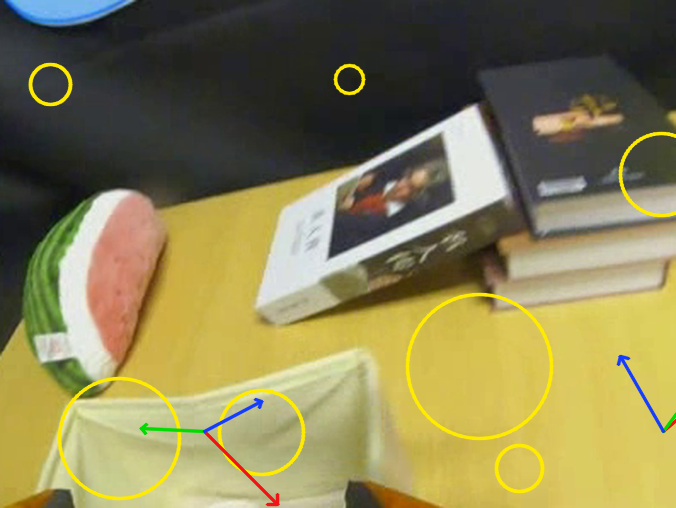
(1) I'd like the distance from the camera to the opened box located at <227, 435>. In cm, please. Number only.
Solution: 31.5
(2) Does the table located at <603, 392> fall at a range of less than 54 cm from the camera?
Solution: Yes
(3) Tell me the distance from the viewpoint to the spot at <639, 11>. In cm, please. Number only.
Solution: 64.8
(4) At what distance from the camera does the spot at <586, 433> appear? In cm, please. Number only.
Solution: 37.5
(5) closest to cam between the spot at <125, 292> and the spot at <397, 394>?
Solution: spot at <397, 394>
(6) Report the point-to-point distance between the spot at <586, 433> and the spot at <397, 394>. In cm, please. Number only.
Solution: 16.6
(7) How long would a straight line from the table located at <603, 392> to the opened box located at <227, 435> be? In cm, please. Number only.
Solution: 29.3
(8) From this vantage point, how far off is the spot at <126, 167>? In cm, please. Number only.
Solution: 77.7
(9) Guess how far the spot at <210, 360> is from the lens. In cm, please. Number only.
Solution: 54.8
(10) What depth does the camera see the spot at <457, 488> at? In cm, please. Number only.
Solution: 37.4
